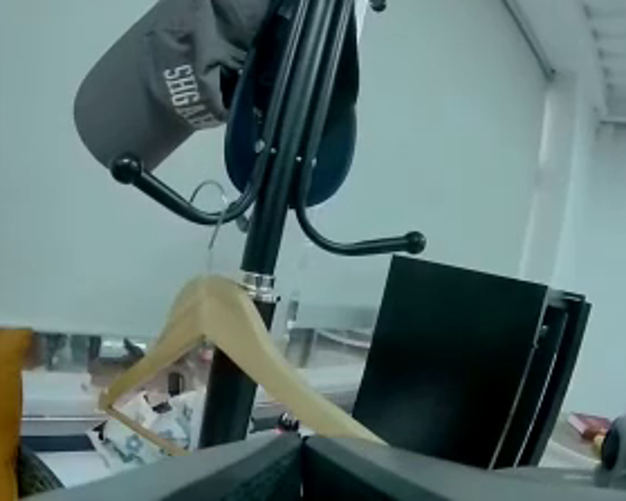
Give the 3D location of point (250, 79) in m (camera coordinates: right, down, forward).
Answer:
(-0.057, -0.158, 0.294)

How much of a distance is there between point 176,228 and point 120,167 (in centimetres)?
51.0

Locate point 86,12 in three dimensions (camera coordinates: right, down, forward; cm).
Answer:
(-42.5, -46.3, 50.1)

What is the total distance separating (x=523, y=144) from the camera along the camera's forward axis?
1831mm

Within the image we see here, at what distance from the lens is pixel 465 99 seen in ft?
4.429

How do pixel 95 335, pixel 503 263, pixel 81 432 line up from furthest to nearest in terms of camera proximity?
pixel 503 263 → pixel 81 432 → pixel 95 335

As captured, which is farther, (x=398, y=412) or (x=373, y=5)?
(x=398, y=412)

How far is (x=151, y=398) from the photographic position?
2.421 feet

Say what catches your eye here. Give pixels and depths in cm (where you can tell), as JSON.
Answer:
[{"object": "hanger", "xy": [221, 340]}, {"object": "stand", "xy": [283, 129], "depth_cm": 29.3}]

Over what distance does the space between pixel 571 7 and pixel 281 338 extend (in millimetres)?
2431

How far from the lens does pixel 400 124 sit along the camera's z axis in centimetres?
109.5

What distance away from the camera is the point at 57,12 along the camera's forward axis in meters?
0.467

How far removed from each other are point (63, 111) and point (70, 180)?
0.429 ft

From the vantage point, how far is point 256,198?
29.7 cm

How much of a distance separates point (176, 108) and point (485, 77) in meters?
1.665

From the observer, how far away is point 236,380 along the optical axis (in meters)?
0.294

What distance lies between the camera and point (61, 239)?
542mm

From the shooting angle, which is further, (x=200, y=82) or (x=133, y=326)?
(x=133, y=326)
